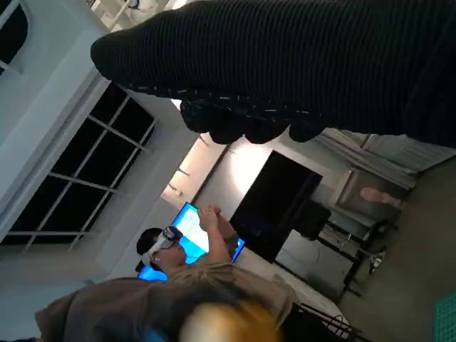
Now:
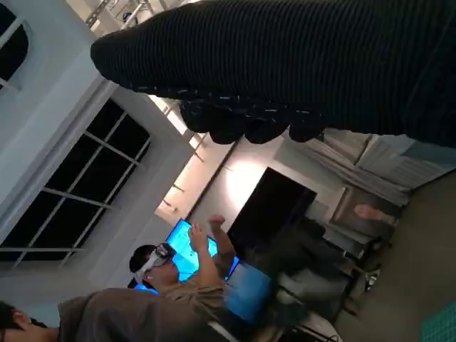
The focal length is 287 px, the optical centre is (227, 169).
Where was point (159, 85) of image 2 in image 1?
on the gripper
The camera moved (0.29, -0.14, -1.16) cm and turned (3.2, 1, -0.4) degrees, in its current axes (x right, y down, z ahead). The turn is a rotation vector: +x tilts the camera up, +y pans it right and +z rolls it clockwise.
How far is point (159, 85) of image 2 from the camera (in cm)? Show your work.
In image 1: it moves with the camera, so can't triangulate
Depth ~ 8.4 cm
